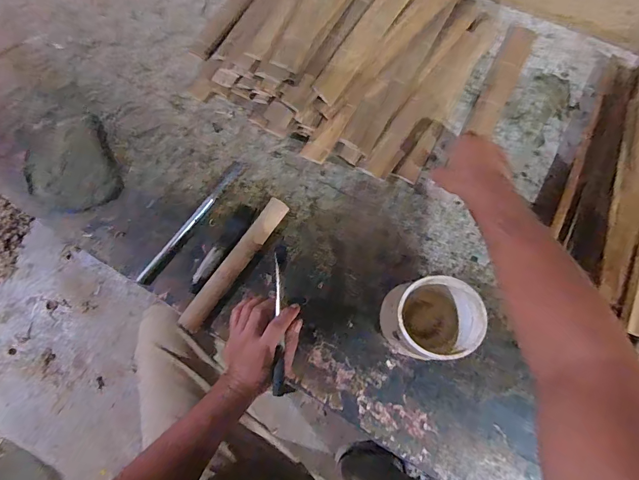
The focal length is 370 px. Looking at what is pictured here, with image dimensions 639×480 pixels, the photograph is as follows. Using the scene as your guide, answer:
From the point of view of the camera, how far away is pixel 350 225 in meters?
0.583

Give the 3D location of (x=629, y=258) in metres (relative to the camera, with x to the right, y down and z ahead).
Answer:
(0.383, 0.024, 0.511)

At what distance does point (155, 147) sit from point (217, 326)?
0.312 metres

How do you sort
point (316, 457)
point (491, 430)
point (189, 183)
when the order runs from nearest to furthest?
point (491, 430) → point (189, 183) → point (316, 457)

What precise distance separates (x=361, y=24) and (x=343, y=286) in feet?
1.325

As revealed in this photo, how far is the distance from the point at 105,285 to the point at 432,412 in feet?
3.105

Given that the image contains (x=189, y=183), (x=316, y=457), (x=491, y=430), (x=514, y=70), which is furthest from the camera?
(x=316, y=457)

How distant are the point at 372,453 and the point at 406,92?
787 millimetres

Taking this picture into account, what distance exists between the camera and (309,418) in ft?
3.206

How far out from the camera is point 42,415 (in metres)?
0.936

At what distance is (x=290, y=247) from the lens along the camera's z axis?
1.855ft

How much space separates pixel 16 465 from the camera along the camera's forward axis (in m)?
0.901

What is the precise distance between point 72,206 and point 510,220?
616 millimetres

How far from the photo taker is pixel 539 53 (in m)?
0.662

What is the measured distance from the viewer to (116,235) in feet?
1.829

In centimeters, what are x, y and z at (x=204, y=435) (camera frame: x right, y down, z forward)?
(-14.0, 23.8, 43.8)

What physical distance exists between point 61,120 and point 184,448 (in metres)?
0.570

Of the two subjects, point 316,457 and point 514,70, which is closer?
point 514,70

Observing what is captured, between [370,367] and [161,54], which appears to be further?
[161,54]

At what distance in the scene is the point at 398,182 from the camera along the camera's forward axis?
0.603 meters

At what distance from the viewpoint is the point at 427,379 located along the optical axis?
1.726 feet

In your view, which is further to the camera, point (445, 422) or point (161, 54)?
point (161, 54)

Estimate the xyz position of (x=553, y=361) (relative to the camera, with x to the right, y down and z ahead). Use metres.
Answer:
(0.190, 0.100, 0.328)
